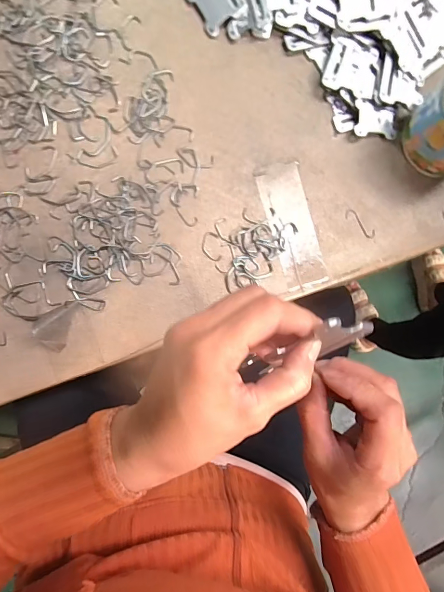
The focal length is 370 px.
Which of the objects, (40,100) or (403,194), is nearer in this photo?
(40,100)

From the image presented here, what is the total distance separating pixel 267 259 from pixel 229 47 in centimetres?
21.6

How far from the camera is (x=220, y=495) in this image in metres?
0.343

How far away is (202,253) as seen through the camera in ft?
1.244

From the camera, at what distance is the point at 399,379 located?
129.8 centimetres

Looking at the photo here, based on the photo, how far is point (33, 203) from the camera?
0.354m

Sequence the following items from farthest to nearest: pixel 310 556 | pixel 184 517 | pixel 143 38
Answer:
pixel 143 38 > pixel 310 556 > pixel 184 517

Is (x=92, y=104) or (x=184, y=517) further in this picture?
(x=92, y=104)

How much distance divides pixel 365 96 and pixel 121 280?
0.309 meters

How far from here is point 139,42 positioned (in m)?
0.386

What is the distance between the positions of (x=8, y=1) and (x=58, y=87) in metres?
0.092

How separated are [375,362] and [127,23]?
121.4cm

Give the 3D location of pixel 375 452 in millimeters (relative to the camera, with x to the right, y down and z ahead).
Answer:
(88, 91, 212)

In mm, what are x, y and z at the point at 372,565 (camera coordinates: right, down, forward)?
(107, 193, 256)

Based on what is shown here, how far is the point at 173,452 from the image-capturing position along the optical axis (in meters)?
0.183

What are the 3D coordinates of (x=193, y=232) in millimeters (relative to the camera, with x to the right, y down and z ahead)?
(-29, -62, 379)

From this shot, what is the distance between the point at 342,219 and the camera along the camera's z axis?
406 mm

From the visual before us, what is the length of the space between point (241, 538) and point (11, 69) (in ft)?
1.532

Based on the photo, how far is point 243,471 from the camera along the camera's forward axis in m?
0.400

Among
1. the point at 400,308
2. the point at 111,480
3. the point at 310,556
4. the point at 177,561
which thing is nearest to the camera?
the point at 111,480

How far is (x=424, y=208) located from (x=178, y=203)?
26.5cm

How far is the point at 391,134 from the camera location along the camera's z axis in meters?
0.418

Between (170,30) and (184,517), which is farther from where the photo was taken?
(170,30)
